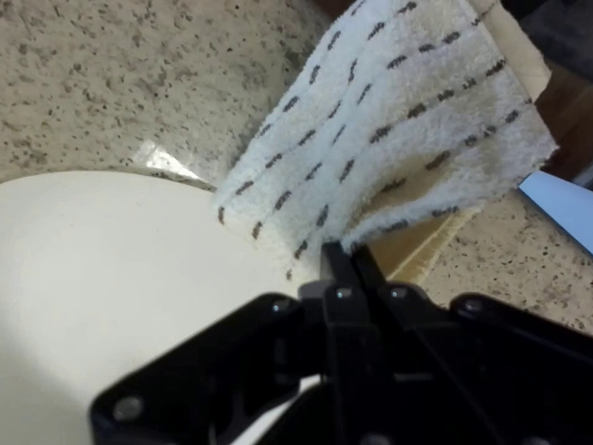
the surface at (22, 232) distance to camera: 28 cm
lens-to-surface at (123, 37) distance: 24 cm
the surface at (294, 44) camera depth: 24 cm
